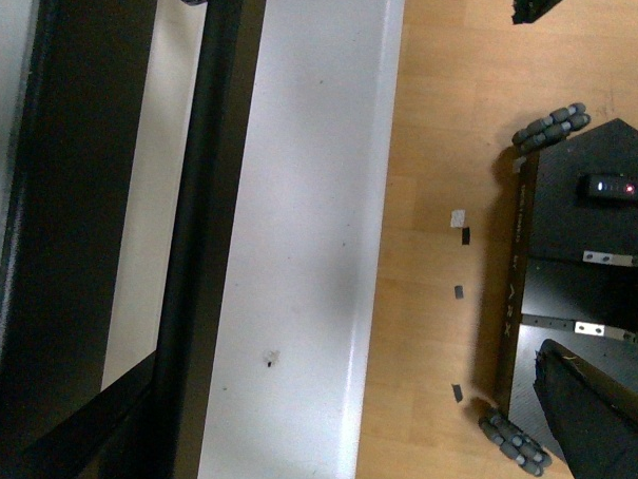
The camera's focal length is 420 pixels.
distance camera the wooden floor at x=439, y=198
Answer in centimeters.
96.9 cm

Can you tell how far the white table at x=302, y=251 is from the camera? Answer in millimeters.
245 mm

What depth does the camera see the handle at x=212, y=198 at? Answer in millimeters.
76 mm

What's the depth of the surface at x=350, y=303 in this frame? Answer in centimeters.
23.9 cm

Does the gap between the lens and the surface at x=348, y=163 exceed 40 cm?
no

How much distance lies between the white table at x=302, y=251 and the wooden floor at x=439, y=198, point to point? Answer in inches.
30.9 in

